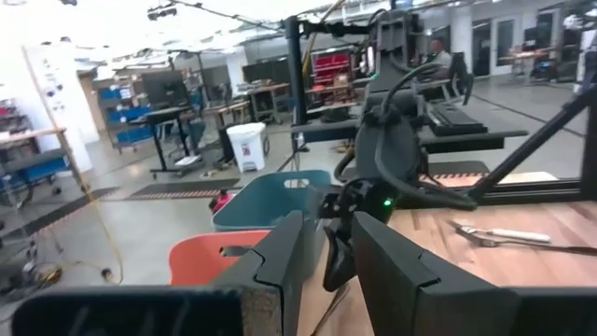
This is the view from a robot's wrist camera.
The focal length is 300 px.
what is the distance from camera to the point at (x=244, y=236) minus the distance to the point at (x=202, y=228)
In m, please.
about -2.26 metres

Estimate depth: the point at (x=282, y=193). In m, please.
about 0.74 metres

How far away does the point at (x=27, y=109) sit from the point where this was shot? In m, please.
about 4.46 metres

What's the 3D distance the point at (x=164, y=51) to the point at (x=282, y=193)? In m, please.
about 5.68 metres

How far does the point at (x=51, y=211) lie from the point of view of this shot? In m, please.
about 3.62 metres

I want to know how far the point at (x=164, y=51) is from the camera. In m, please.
about 5.40 metres

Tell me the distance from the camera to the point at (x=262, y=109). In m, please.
about 5.82 metres

